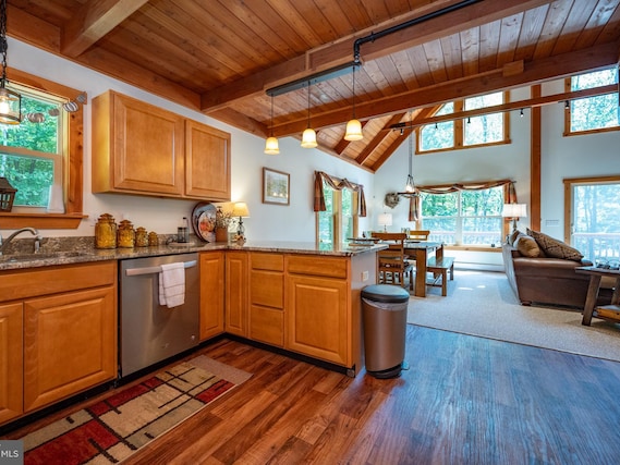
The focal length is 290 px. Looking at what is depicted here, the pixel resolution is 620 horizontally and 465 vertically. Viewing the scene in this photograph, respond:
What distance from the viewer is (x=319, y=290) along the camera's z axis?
7.39 feet

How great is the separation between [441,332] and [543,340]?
891 millimetres

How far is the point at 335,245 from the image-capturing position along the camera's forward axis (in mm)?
2606

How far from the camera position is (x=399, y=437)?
5.20 feet

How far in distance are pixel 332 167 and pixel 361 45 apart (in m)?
3.95

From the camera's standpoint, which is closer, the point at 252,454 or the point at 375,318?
the point at 252,454

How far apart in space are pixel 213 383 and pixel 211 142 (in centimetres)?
229

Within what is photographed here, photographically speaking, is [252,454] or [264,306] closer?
[252,454]

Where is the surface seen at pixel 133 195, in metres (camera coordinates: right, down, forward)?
(-1.64, -0.34, 2.62)

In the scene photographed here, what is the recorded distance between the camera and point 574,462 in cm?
145

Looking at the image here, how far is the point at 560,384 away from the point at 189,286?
2841 mm

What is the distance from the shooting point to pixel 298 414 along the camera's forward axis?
68.7 inches

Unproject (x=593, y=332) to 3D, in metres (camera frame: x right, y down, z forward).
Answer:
(2.88, 1.02, 3.13)

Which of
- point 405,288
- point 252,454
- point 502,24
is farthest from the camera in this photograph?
point 405,288

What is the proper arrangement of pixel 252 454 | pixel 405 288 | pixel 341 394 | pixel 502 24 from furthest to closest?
pixel 405 288
pixel 502 24
pixel 341 394
pixel 252 454

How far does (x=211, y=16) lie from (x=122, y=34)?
782 mm

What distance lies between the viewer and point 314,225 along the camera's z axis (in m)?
5.78

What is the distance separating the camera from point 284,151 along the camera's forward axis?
191 inches

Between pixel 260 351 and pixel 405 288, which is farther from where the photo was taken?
pixel 405 288

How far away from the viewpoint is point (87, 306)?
69.5 inches

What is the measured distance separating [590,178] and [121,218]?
836 cm

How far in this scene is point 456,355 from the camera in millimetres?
2586

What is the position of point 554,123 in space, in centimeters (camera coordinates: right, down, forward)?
(521, -234, 653)
